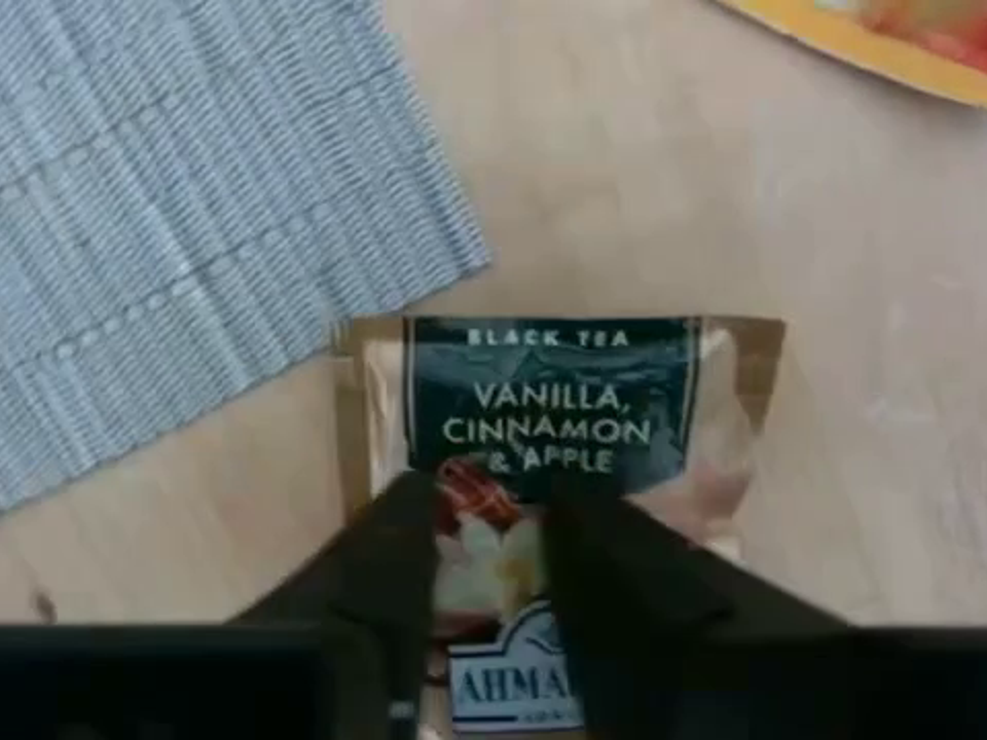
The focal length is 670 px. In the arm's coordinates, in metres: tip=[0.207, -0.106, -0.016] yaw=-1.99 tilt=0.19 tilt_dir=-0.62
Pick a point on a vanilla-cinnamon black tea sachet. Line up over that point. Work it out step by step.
Vanilla-cinnamon black tea sachet: pixel (570, 463)
Where the gripper would land: (486, 487)
Offset right in the picture ~ 0.009 m
Offset up in the picture ~ 0.010 m
Picture right, in the arm's axes = (cos(yaw), sin(yaw)) = (cos(-1.99), sin(-1.99)) = (-0.407, -0.913)
Picture up, in the arm's axes = (-sin(yaw), cos(yaw)) = (0.913, -0.407)
Move = offset right * picture right + offset up * picture up = 0.009 * (-0.407, -0.913) + 0.010 * (0.913, -0.407) = (0.005, -0.012) m
Goal = tip + move = (0.207, -0.106) + (0.005, -0.012) = (0.212, -0.118) m
Distance to move = sqrt(0.005**2 + (-0.012)**2) = 0.013 m
Already lined up (within 0.02 m)? 0.013 < 0.02, so yes
